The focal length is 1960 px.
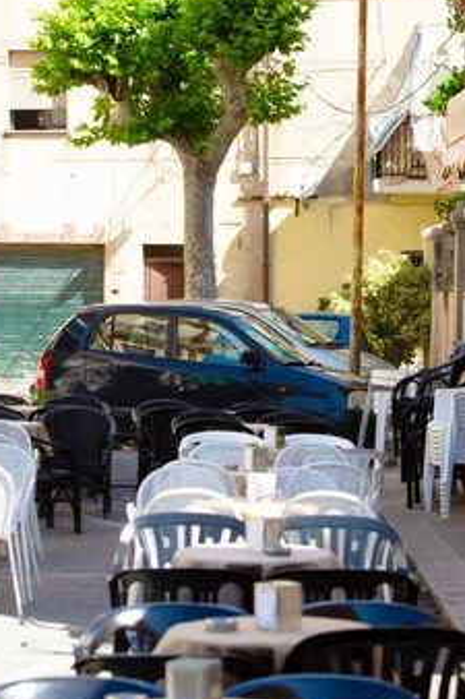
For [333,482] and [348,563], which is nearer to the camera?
[348,563]

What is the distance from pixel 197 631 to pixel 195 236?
77.6ft

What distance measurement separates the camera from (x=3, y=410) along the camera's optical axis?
60.6 ft

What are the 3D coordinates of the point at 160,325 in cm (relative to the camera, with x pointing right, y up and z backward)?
(-78, 26, -2130)

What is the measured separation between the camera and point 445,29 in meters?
35.8

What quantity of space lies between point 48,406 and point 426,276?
1686cm

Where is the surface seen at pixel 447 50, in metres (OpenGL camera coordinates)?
(3.70, 5.14, -33.80)

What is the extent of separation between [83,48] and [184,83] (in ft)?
5.75

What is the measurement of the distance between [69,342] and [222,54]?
8739mm

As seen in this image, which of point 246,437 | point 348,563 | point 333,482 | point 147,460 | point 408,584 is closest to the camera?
point 408,584

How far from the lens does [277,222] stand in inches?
1442

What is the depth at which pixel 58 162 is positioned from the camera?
37.8 metres

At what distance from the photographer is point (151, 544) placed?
9815mm

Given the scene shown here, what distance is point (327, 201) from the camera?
3639 centimetres

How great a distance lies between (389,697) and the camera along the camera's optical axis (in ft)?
18.7

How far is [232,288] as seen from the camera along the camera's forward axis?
36.9m

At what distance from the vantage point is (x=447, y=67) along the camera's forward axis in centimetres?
3384

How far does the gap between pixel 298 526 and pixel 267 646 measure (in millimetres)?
3033

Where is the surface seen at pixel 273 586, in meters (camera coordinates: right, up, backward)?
(0.15, -0.85, -7.07)

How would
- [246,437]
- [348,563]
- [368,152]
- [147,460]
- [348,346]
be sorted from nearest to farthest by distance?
[348,563] → [246,437] → [147,460] → [348,346] → [368,152]

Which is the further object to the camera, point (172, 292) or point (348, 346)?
point (172, 292)

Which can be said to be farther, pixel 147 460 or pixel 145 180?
pixel 145 180

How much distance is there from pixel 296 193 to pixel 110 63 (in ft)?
25.9
